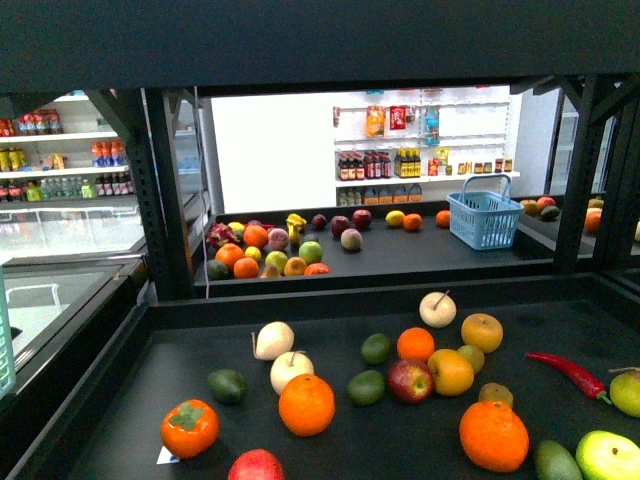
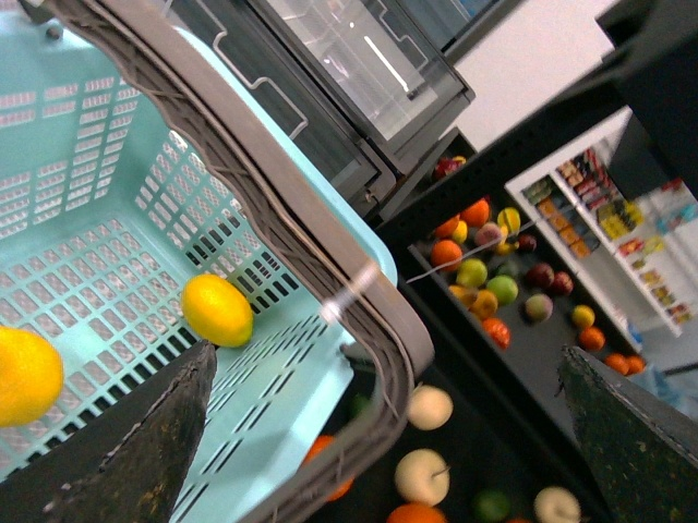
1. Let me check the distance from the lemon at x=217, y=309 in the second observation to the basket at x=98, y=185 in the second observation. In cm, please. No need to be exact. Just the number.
16
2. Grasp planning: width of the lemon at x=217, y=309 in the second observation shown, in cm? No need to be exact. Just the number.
6
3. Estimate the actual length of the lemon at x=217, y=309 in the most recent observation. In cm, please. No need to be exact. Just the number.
8
